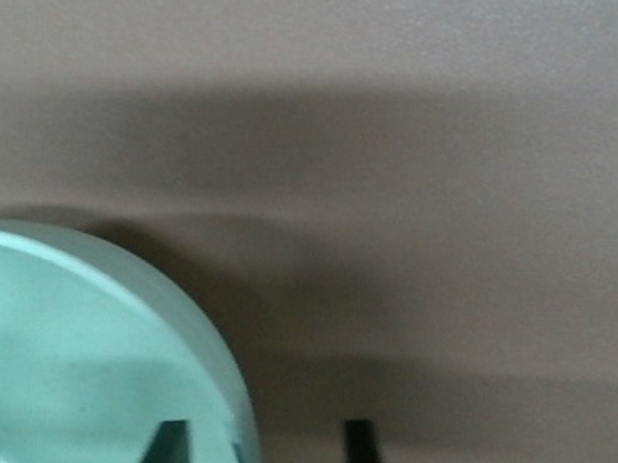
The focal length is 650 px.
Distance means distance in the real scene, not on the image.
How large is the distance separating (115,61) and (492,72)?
10.4 cm

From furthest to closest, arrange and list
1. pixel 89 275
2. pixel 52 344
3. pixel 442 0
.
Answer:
pixel 52 344 > pixel 442 0 > pixel 89 275

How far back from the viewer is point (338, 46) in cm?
17.3

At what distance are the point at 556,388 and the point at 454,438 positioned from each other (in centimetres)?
3.4

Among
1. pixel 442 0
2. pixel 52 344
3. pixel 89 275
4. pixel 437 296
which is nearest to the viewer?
pixel 89 275

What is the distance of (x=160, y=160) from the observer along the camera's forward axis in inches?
7.43

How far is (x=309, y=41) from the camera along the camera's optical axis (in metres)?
0.174

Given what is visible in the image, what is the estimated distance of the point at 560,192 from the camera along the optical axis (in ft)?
0.574

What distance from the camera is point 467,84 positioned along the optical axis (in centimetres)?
17.1

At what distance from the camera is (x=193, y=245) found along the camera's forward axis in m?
0.195

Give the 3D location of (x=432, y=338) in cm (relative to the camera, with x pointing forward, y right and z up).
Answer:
(19.2, 3.6, -3.1)

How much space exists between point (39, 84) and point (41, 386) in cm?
9.8

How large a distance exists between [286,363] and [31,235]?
0.086 meters

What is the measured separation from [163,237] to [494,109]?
0.102 meters

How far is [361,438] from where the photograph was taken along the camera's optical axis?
149 millimetres

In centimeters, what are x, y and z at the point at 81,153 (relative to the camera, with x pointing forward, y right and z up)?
(19.2, -6.7, 2.3)

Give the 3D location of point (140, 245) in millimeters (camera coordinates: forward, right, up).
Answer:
(197, -51, -4)

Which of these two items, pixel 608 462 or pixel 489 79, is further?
pixel 608 462

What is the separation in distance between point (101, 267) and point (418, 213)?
0.086 metres

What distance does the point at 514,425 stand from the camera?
196 millimetres

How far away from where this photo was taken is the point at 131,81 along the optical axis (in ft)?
0.602

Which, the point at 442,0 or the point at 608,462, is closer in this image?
the point at 442,0
